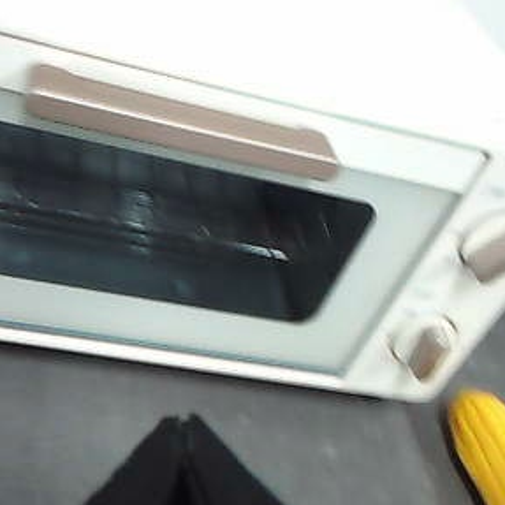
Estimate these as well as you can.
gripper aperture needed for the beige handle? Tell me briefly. Edge to edge, the beige handle spans 0.7 inches.
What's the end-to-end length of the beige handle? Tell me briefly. Along its longest axis, the beige handle measures 5.1 inches.
